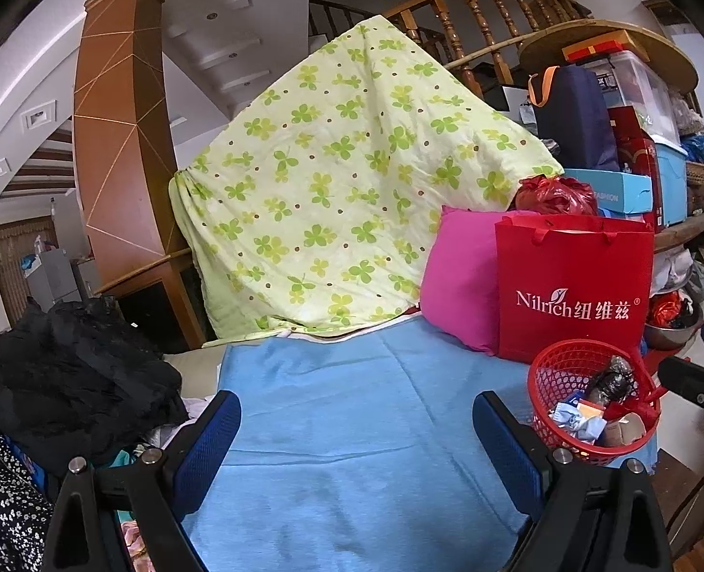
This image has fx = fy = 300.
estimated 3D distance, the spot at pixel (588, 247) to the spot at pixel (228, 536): 31 inches
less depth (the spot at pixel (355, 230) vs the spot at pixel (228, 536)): the spot at pixel (228, 536)
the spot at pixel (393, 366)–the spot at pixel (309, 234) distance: 27 inches
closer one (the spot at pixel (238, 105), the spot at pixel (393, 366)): the spot at pixel (393, 366)
